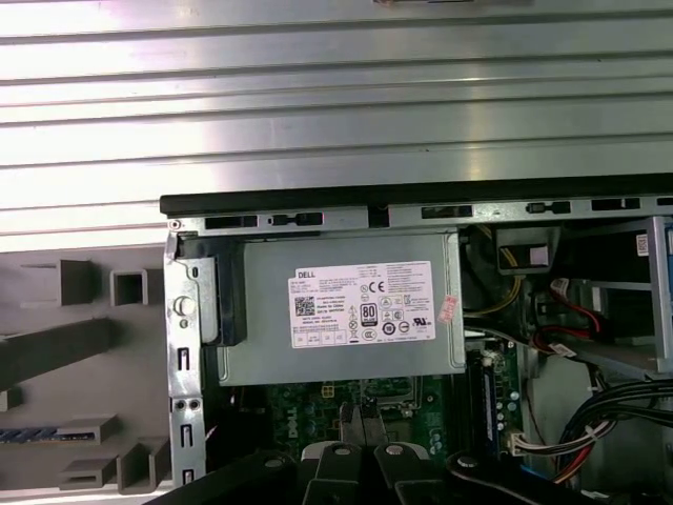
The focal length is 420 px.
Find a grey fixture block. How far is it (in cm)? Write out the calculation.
Position in the image: (76, 283)
Edges: (56, 262), (59, 306)
Span in the image = √((59 − 56)² + (306 − 262)²) = 44 px
Physical span ≈ 3.6 cm
Depth = focal length × physical span ÷ span in the image = 420 × 3.6 ÷ 44 = 34.4 cm
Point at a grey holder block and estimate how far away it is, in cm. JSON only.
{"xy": [143, 465], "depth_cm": 35.2}
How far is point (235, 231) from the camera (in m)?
0.214
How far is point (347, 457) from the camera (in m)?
0.109
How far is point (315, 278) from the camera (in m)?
0.223
